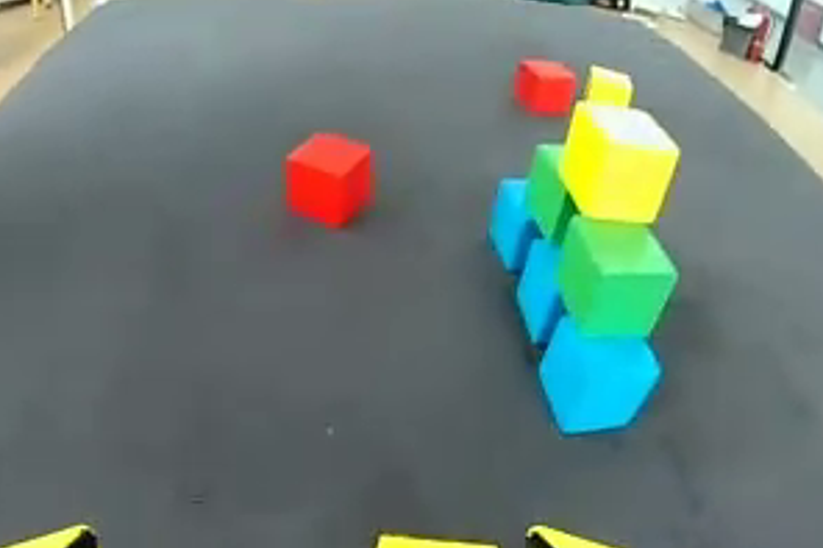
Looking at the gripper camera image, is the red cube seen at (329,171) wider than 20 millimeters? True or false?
True.
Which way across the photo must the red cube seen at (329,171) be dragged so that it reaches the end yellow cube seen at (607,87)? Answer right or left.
Right.
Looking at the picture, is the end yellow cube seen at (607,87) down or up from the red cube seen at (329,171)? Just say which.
Up.
